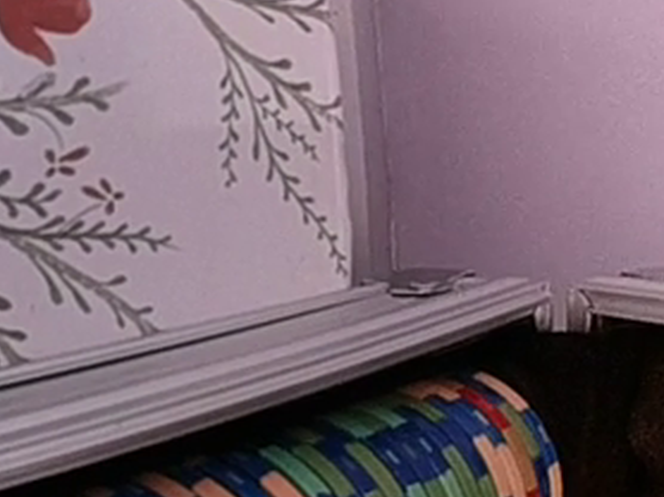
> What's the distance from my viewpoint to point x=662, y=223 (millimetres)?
~174 millimetres
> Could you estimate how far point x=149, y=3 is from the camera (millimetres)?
~116 millimetres
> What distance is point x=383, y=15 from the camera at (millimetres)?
~219 millimetres
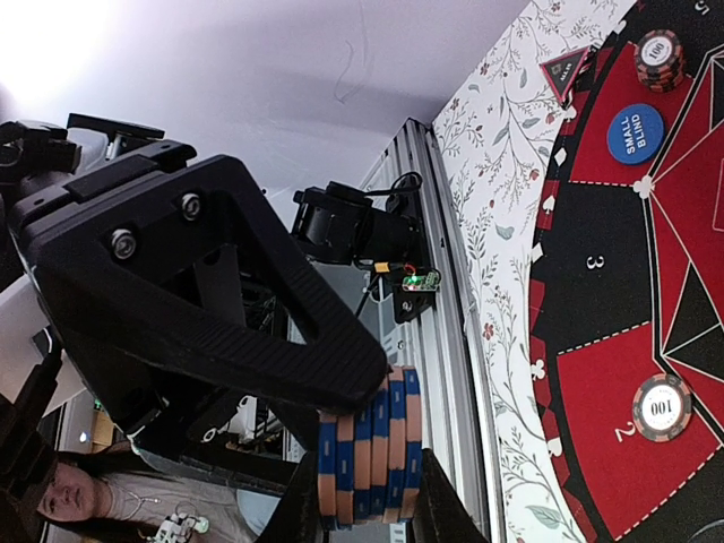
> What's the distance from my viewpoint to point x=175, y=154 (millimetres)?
~109 millimetres
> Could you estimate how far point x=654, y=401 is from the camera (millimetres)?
~170 millimetres
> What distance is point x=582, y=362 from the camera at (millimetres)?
~228 millimetres
